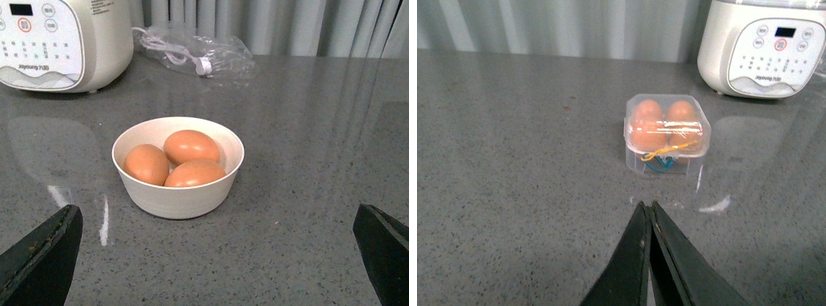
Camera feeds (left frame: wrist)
the white bowl at pixel [179, 193] from gripper fingertips:
158 millimetres
